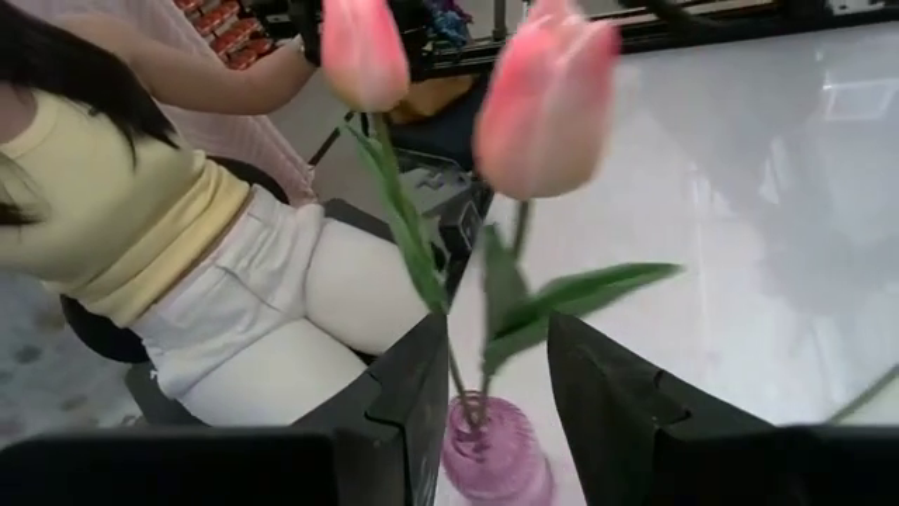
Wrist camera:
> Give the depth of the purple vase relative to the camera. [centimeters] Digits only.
26.0
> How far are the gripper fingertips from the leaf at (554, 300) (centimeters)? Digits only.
5.2
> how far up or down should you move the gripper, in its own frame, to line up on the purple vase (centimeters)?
down 14.6
